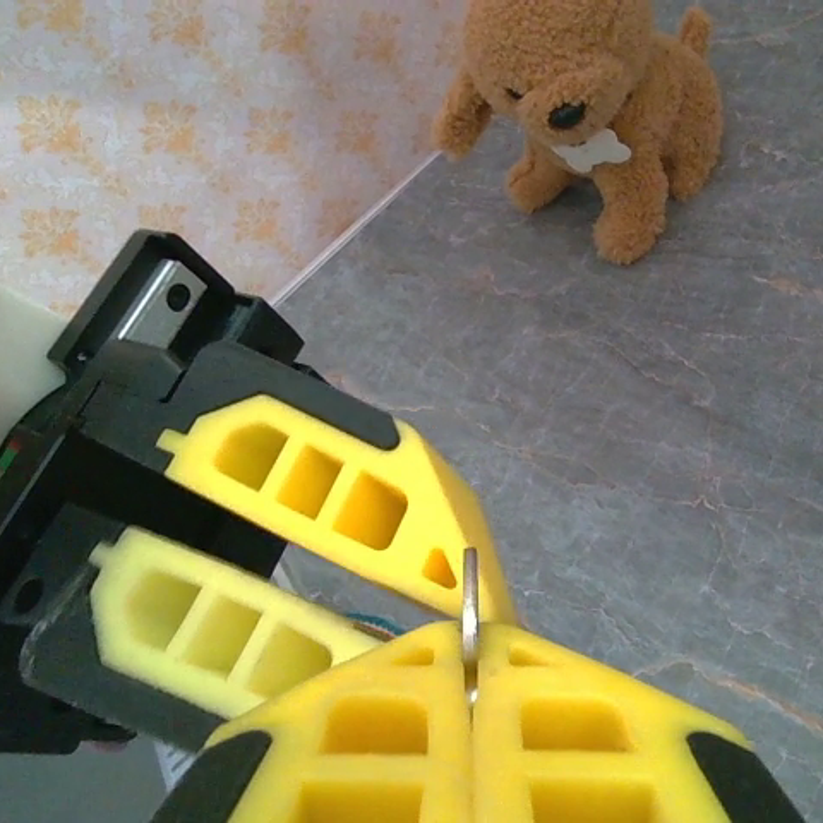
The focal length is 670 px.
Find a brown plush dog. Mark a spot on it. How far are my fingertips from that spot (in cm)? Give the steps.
Where the fingertips would meet: pixel (479, 658), depth ≈ 9.3 cm
Brown plush dog: pixel (612, 98), depth ≈ 40.3 cm
Ahead = object depth - fingertip depth = 40.3 - 9.3 = 31.0 cm
Right of the fingertips ≈ 8.2 cm
Down from the fingertips ≈ -22.1 cm
Straight-line distance = sqrt(ahead^2 + right^2 + down^2) = sqrt(31.0^2 + 8.2^2 + (-22.1)^2) = 38.9 cm
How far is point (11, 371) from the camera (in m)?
0.135
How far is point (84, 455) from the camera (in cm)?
12.4
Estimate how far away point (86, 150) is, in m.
0.583
